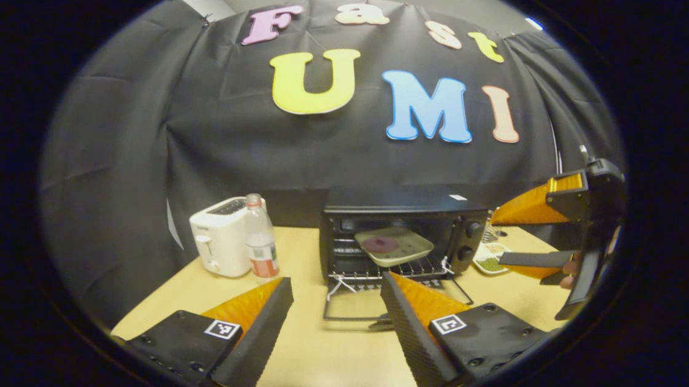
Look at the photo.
Estimate the distance from the camera to the white toaster seen at 217,243. Measure in m. Reply in plain English. In camera coordinates, the white toaster seen at 217,243 has a depth of 0.365 meters.
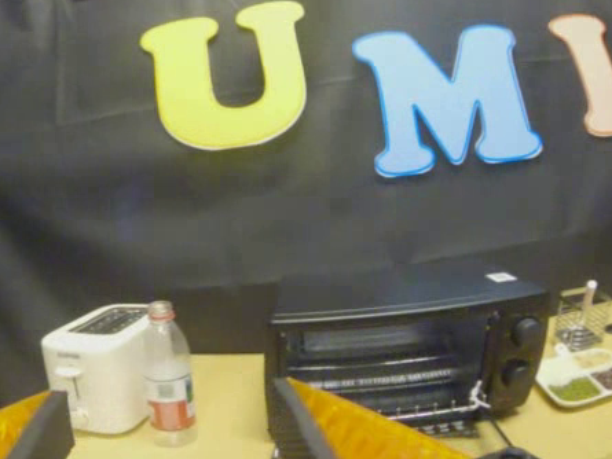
Estimate the distance from the camera to the point at 336,356. Measure in m. Reply in plain English. In camera coordinates, the point at 336,356 has a depth of 0.725 meters.
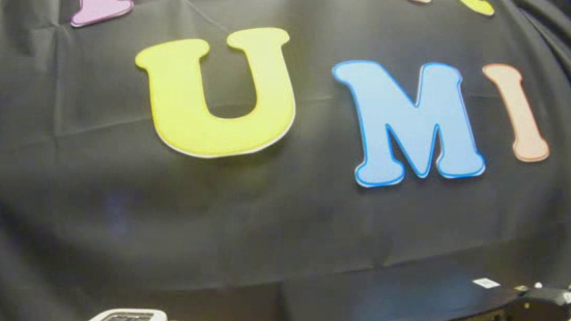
Estimate the distance from the camera to the point at 186,230. Measure in m. Reply in plain English. In camera coordinates, the point at 186,230 has a depth of 0.648 meters.
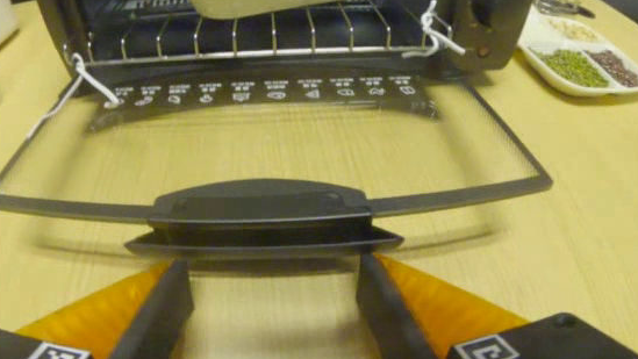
Estimate the distance from the camera to the black door handle seen at 262,215. Measure in m. Reply in plain English. In camera coordinates, the black door handle seen at 262,215 has a depth of 0.147 meters.
